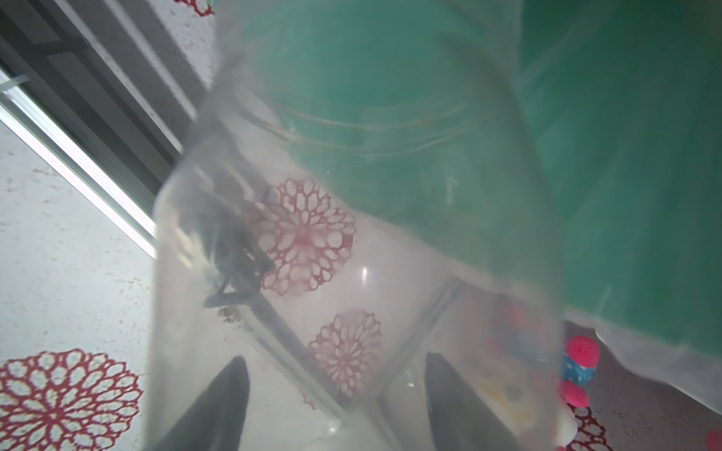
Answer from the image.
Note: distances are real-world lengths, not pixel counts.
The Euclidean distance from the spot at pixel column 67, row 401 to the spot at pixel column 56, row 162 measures 32.4 centimeters.
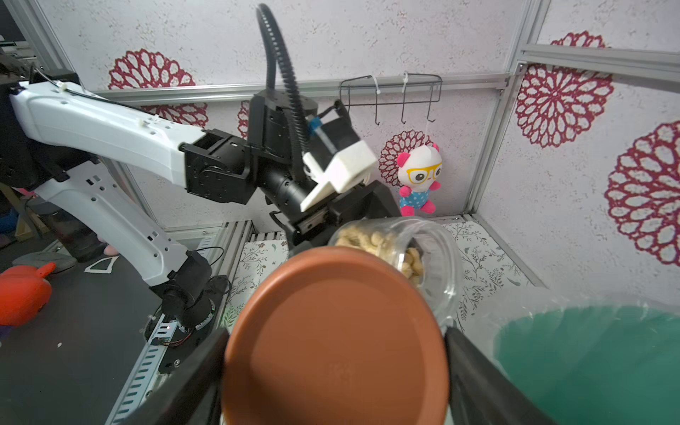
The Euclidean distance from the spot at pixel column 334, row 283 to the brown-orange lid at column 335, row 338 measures 1.8 centimeters.
